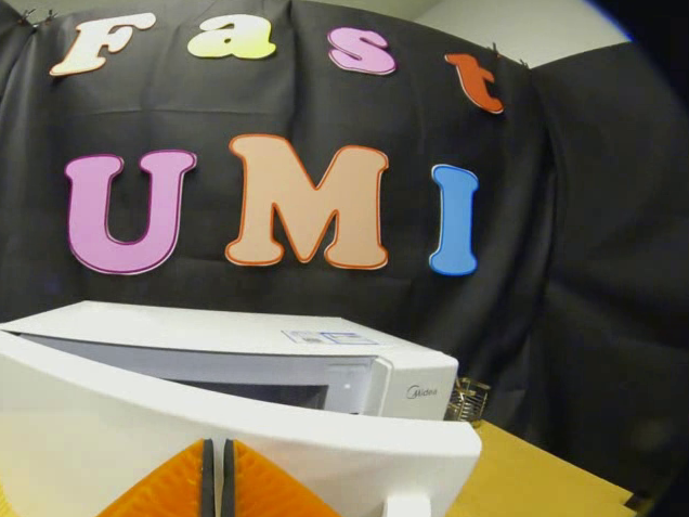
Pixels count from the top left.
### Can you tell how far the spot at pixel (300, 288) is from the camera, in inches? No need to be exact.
Roughly 27 in from the viewpoint.

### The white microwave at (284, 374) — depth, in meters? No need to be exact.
I'd estimate 0.24 m.

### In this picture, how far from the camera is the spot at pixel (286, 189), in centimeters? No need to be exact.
About 68 cm from the camera.

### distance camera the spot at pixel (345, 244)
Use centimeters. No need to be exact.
I'd estimate 72 cm.

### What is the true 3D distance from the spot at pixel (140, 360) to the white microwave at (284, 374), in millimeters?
Roughly 106 mm in a straight line.

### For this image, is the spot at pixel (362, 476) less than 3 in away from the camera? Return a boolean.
false

